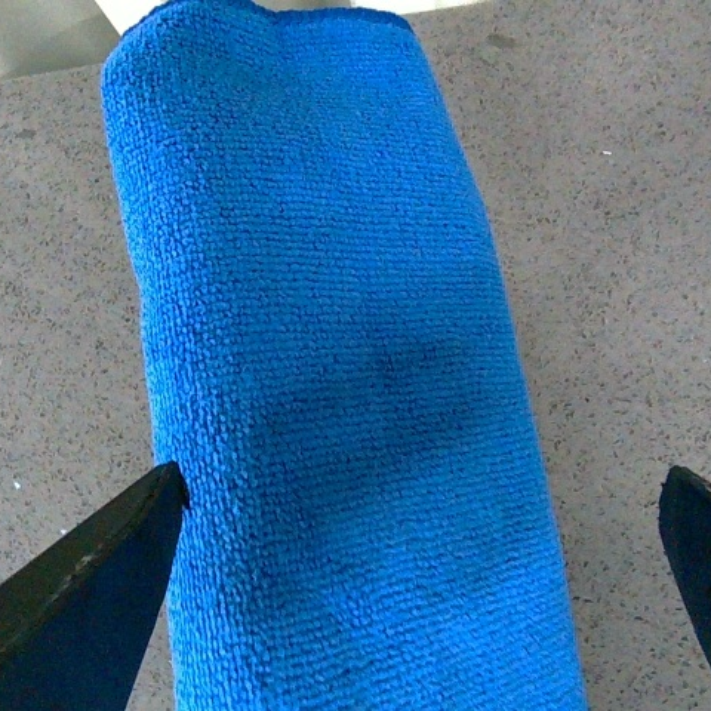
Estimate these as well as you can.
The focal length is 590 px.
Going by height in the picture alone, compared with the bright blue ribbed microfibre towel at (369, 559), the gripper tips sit higher.
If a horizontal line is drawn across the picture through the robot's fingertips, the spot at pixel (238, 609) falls below it.
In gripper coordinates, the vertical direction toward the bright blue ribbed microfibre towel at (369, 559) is down.
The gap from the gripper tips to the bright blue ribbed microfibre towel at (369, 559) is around 3.6 cm.
